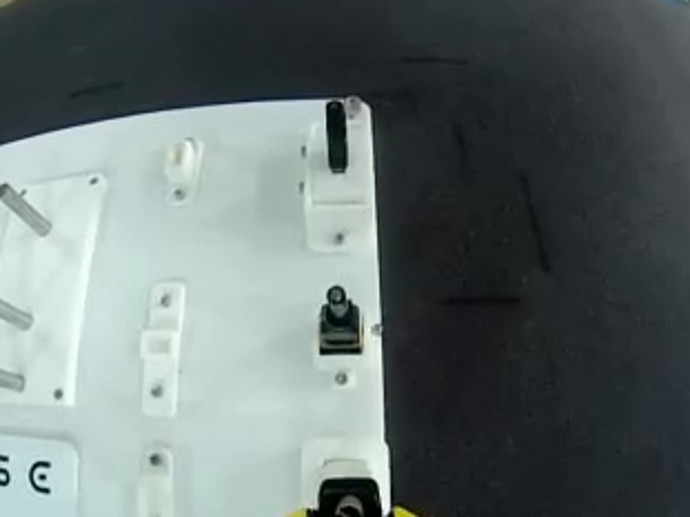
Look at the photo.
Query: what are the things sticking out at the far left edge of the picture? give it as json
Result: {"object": "metal pegs"}
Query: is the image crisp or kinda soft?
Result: it's a bit soft and low-res, with fine details looking blurry.
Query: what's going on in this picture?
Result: a white board with small white fixtures, metal pegs and a few black parts mounted on it sits on a dark surface, seen from a gripper's camera.
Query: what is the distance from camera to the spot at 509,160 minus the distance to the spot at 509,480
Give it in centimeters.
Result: 6.9 cm
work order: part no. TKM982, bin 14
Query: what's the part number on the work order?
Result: TKM982
